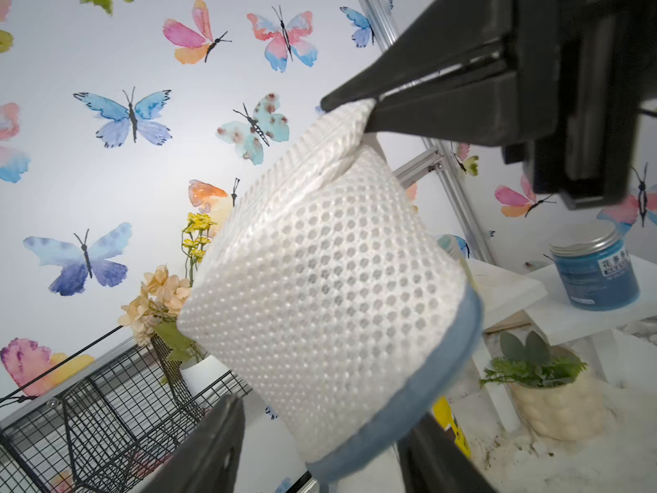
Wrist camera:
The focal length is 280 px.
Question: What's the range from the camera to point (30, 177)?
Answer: 40.1 centimetres

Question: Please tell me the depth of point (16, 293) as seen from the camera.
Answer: 38.8 centimetres

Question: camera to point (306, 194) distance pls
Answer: 8.0 centimetres

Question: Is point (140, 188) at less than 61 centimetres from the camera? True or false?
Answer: true

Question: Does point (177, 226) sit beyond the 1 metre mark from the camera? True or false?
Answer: false

